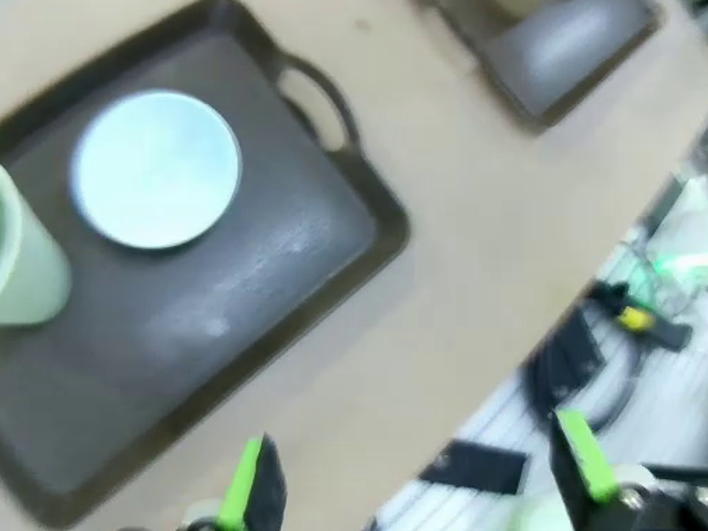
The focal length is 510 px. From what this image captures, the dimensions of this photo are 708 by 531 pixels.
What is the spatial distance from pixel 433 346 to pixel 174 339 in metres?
0.22

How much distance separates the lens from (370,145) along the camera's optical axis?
1.467 feet

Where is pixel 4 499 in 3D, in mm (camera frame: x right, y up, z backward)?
(-276, -184, -304)

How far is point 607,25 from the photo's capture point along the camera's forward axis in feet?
1.89

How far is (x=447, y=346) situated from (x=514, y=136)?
8.97 inches

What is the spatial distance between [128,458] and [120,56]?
0.32 metres

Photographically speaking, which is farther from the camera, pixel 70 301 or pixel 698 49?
pixel 698 49

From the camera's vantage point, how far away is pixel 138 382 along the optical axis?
35.5cm

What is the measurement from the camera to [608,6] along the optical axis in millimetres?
586

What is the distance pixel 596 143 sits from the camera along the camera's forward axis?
0.54m

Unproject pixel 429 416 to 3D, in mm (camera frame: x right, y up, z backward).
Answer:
(64, -132, -429)

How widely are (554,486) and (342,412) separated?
15.84 inches

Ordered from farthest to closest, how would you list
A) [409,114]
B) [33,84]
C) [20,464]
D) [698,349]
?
[698,349], [409,114], [33,84], [20,464]

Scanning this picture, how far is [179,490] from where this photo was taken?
35.4 centimetres

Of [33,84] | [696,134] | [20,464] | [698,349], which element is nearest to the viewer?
[20,464]

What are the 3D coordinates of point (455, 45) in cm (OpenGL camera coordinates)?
(10.5, 23.0, -49.4)

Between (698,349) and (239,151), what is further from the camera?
(698,349)

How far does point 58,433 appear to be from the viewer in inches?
12.91

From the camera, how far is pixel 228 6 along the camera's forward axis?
0.40 meters

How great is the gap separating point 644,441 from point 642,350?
0.15 metres

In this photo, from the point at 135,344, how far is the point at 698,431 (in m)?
0.90

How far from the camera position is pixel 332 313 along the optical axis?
0.41 m
